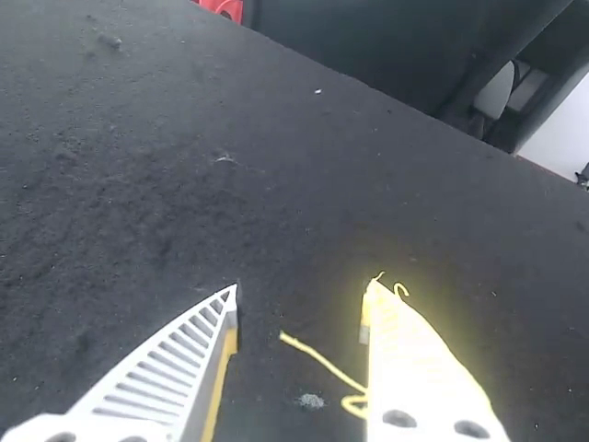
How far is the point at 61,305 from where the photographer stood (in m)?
0.234

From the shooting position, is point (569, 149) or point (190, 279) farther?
point (569, 149)

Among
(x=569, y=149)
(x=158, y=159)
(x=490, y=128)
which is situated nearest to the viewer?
(x=158, y=159)

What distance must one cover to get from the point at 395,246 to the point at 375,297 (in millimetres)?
212

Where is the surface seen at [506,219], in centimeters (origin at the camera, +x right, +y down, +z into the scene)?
(20.3, 0.4, 38.3)

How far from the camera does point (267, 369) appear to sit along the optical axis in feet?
0.785

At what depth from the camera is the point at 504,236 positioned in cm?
36.8

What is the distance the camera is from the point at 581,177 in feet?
5.196

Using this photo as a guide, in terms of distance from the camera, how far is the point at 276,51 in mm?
482

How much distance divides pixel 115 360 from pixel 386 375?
0.180 m

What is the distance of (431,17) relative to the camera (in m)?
0.629

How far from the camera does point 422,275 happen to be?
1.030 ft

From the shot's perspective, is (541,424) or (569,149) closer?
(541,424)

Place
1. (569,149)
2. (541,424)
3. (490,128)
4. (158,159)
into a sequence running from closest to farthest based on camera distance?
(541,424) → (158,159) → (490,128) → (569,149)

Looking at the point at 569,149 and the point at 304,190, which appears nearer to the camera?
the point at 304,190

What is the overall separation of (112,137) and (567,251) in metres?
0.401

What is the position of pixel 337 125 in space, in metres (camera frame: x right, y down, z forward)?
(0.053, -0.089, 0.416)

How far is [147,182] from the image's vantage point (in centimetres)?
30.8

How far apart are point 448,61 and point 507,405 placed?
55.5 cm

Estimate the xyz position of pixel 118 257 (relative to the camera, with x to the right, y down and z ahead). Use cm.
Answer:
(-10.3, 2.6, 26.2)

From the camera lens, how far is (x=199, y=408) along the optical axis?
0.088 meters

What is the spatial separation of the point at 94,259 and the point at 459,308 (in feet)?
0.821

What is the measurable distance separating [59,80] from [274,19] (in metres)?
0.505
